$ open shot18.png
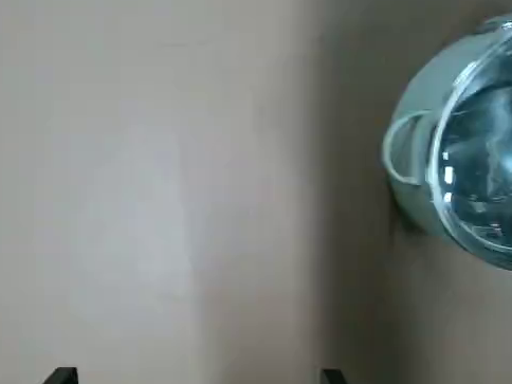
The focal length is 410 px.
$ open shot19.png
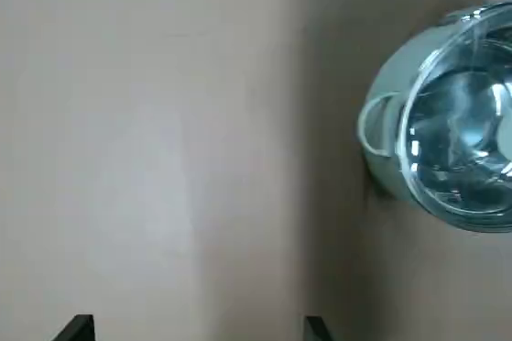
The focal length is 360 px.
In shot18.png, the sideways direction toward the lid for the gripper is right.
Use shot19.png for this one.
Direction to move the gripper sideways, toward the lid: right.
